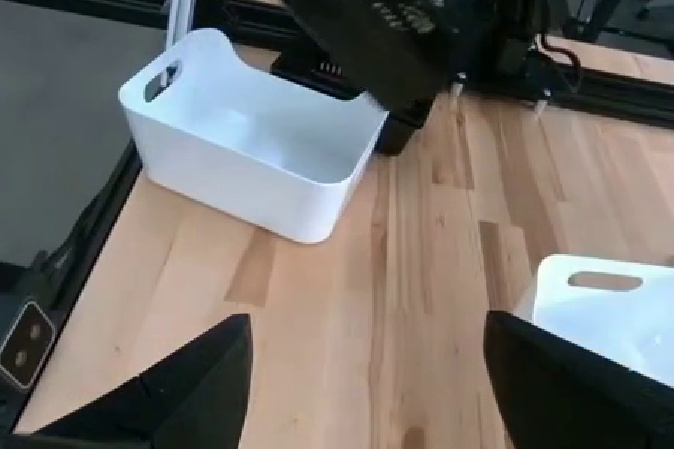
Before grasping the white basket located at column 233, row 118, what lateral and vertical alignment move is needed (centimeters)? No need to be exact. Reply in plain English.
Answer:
Slide 11 cm left and 1 cm up.
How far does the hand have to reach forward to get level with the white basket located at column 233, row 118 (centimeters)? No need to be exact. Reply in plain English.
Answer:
That'd be 39 cm.
